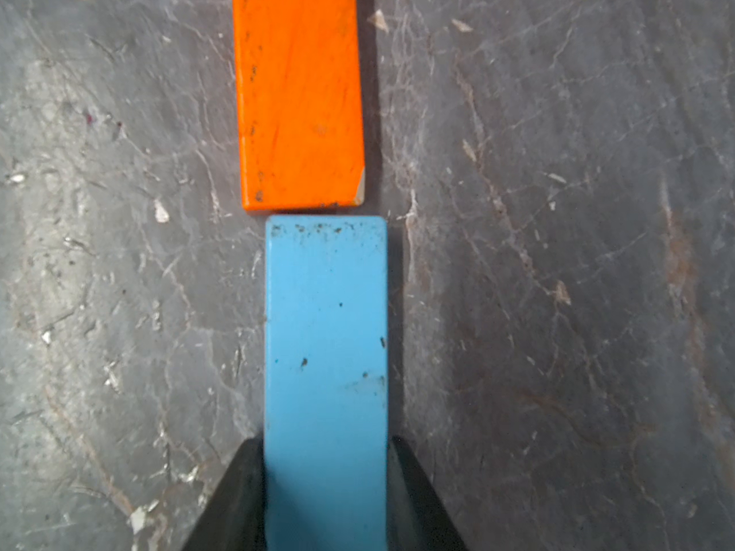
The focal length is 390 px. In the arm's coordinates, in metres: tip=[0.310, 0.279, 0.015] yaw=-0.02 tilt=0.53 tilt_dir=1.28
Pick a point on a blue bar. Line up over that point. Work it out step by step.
Blue bar: pixel (325, 439)
Spot straight below the gripper: (328, 470)
Gap right in the picture ≈ -0.001 m
Gap up in the picture ≈ 0.010 m
Picture right, in the arm's axes = (cos(yaw), sin(yaw)) = (cos(-0.02), sin(-0.02)) = (1.000, -0.020)
Picture up, in the arm's axes = (-sin(yaw), cos(yaw)) = (0.020, 1.000)
Move = gap right × picture right + gap up × picture up = -0.001 × (1.000, -0.020) + 0.010 × (0.020, 1.000) = (-0.001, 0.010) m
New position = tip + move = (0.310, 0.279) + (-0.001, 0.010) = (0.309, 0.289) m
Length of the move = √((-0.001)² + 0.010²) = 0.010 m
Lined up to begin with (within 0.02 m)? 0.010 < 0.02, so yes
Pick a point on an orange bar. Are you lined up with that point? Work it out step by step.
Orange bar: pixel (298, 95)
Spot straight below the gripper: (328, 470)
Gap right in the picture ≈ -0.009 m
Gap up in the picture ≈ 0.084 m
Picture right, in the arm's axes = (cos(yaw), sin(yaw)) = (cos(-0.02), sin(-0.02)) = (1.000, -0.020)
Picture up, in the arm's axes = (-sin(yaw), cos(yaw)) = (0.020, 1.000)
Move = gap right × picture right + gap up × picture up = -0.009 × (1.000, -0.020) + 0.084 × (0.020, 1.000) = (-0.007, 0.084) m
New position = tip + move = (0.310, 0.279) + (-0.007, 0.084) = (0.303, 0.363) m
Length of the move = √((-0.007)² + 0.084²) = 0.084 m
Lined up (within 0.02 m)? 0.084 ≥ 0.02, so no
